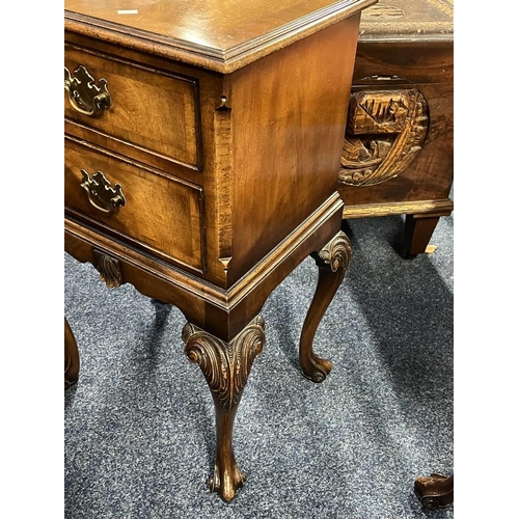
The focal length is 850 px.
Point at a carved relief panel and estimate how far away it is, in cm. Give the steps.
Position in the image: (382, 134)
Opposite edges: (351, 184), (411, 87)
Size in the image = √((411 − 351)² + (184 − 87)²) = 114 px
Real size ≈ 25.5 cm
Depth = focal length × real size ÷ size in the image = 850 × 25.5 ÷ 114 = 190.1 cm
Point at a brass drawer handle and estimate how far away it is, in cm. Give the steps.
Position in the image: (86, 92)
Opposite edges: (65, 66), (103, 109)
Size in the image = √((103 − 65)² + (109 − 66)²) = 57 px
Real size ≈ 8.4 cm
Depth = focal length × real size ÷ size in the image = 850 × 8.4 ÷ 57 = 125.3 cm
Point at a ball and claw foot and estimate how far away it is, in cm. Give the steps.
Position in the image: (226, 483)
Opposite edges: (209, 488), (244, 475)
Size in the image = √((244 − 209)² + (488 − 475)²) = 37 px
Real size ≈ 7.0 cm
Depth = focal length × real size ÷ size in the image = 850 × 7.0 ÷ 37 = 160.8 cm
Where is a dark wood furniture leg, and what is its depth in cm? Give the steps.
Position in the image: (225, 390)
Opposite edges: (225, 343), (225, 500)
Size in the image = 500 − 343 = 157 px
Real size ≈ 25.6 cm
Depth = focal length × real size ÷ size in the image = 850 × 25.6 ÷ 157 = 138.6 cm
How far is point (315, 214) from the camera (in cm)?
148.2
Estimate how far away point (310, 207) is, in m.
1.46
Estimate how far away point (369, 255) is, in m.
2.29
